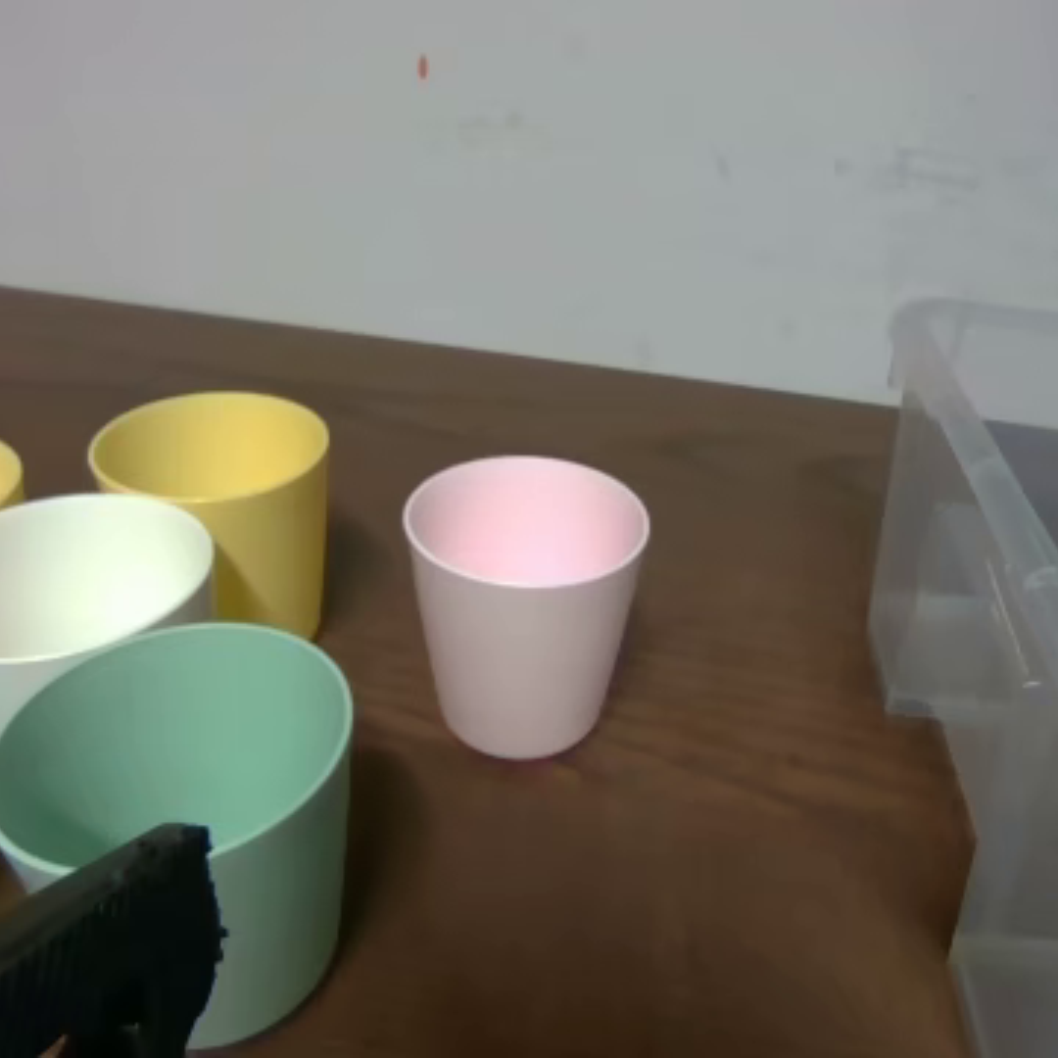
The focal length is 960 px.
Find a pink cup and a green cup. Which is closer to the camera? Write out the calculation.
Pink cup: at (524, 527), depth ≈ 34.2 cm
Green cup: at (186, 730), depth ≈ 25.4 cm
Compare the depths: 25.4 < 34.2
Closer to the camera: green cup
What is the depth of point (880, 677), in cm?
38.7
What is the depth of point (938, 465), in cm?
28.9
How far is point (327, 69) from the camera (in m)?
0.55
